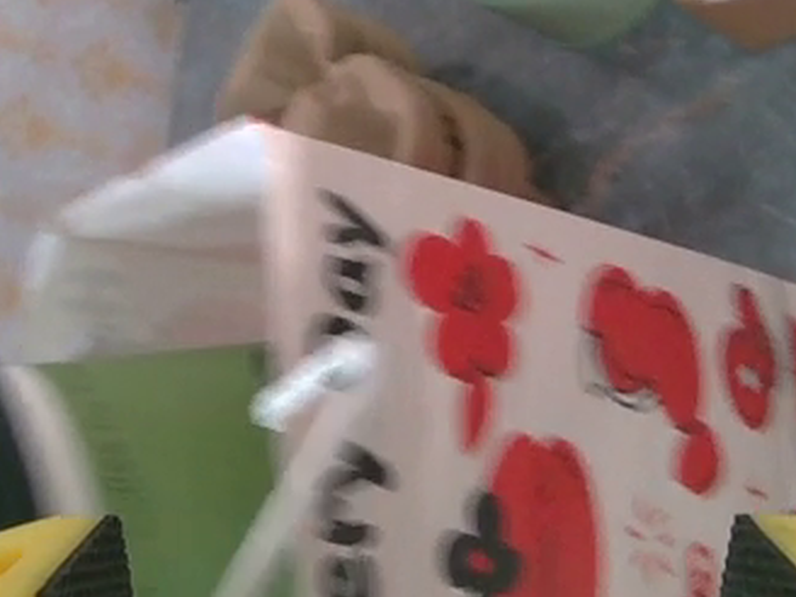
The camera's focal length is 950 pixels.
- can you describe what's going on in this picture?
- it's a blurry close-up of a white item printed with red shapes and black lettering, tilted across the view. there's something flat and green at the lower left, a crumpled tan thing behind the white item, and a grey surface beyond. yellow and black gripper tips show in the bottom corners.
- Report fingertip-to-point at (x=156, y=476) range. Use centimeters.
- 10.9 centimetres
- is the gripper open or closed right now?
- it looks open, with its two tips far apart at the bottom corners.
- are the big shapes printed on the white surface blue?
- no, they're red
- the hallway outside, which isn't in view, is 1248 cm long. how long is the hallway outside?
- 1248 cm
